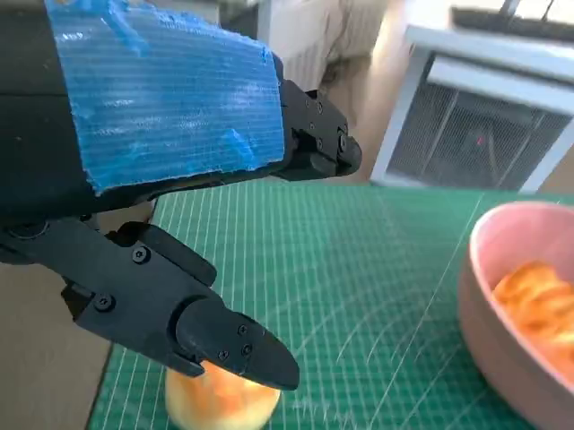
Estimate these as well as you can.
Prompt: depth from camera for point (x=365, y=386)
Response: About 26 centimeters.

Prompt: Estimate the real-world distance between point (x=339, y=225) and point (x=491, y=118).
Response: About 107 centimeters.

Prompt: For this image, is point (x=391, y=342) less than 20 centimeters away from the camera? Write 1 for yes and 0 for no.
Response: 0

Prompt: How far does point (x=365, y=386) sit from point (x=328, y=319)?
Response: About 6 centimeters.

